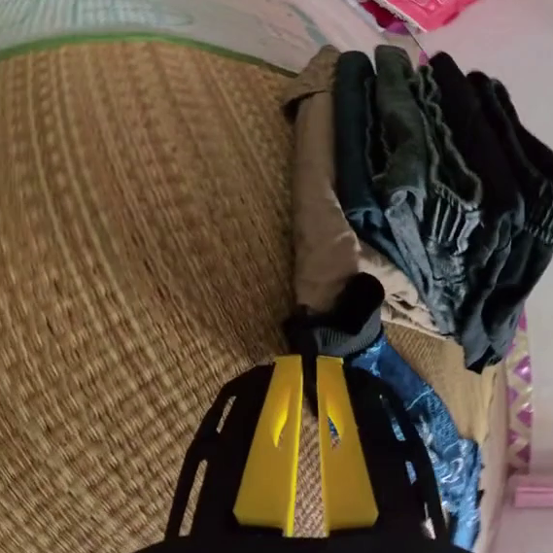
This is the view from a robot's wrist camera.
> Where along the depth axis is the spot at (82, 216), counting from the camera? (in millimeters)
Approximately 147 millimeters
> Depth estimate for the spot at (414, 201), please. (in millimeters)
Approximately 214 millimeters
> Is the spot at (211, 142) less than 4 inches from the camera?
No
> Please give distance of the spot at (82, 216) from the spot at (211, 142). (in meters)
Approximately 0.126 meters
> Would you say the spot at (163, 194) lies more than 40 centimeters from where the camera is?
No
